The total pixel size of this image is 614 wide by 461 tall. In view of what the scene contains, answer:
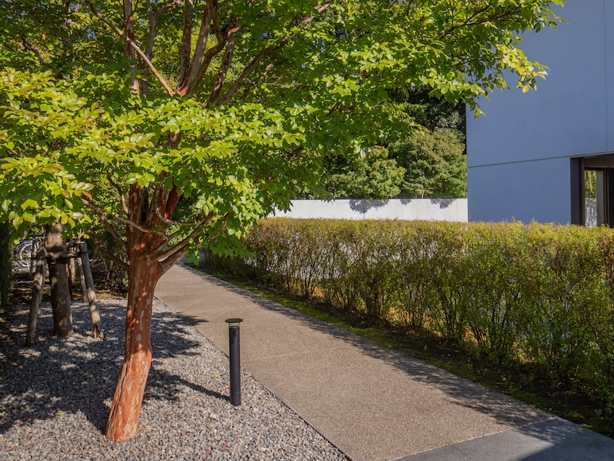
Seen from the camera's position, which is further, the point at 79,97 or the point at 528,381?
the point at 528,381

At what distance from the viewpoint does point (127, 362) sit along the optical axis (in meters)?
4.52

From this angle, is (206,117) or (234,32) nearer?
(206,117)

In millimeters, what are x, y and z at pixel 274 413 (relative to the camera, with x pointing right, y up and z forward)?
(-299, -1683, 4913)

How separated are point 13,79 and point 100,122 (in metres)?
0.59

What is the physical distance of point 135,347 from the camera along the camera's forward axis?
452 centimetres

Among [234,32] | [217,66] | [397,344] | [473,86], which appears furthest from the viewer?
[217,66]

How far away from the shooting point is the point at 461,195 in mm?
32441

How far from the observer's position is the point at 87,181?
4.08 metres

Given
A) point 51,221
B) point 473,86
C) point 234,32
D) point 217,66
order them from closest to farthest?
point 51,221
point 473,86
point 234,32
point 217,66

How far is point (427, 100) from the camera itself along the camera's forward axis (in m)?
33.8

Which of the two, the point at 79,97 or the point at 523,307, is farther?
the point at 523,307

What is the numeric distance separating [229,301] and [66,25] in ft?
18.7

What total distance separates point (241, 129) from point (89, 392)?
3400 millimetres

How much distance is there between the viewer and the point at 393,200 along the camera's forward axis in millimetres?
30796

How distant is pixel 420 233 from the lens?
7142 millimetres

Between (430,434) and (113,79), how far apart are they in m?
3.77

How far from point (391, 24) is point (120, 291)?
834cm

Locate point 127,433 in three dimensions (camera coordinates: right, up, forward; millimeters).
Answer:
(-1484, -1678, 4433)

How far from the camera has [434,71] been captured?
393cm

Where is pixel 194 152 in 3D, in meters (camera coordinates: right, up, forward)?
(-0.69, 0.48, 3.26)

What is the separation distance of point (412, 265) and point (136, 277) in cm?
395

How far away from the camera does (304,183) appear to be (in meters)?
4.66
